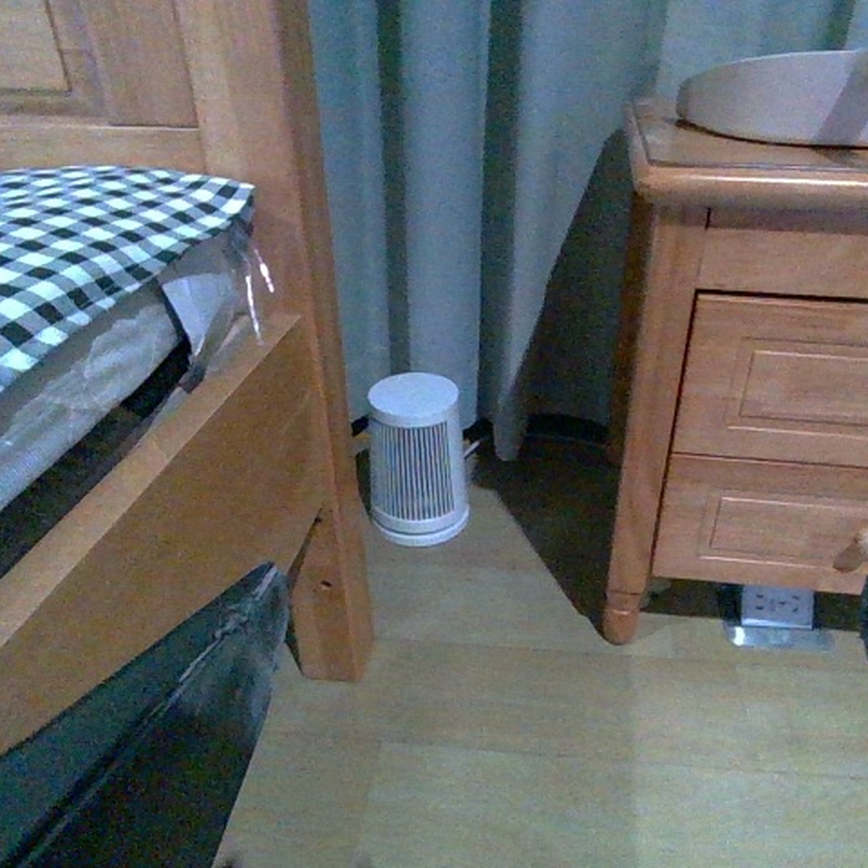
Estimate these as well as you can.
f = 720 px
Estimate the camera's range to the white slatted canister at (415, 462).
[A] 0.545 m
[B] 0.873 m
B
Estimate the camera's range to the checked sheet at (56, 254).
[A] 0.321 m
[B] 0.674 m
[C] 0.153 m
A
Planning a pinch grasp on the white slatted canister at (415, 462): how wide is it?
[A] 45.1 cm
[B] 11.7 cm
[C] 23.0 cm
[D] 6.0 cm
B
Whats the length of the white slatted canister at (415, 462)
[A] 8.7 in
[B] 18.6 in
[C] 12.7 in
A
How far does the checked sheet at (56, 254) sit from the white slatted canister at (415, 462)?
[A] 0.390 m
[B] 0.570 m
B
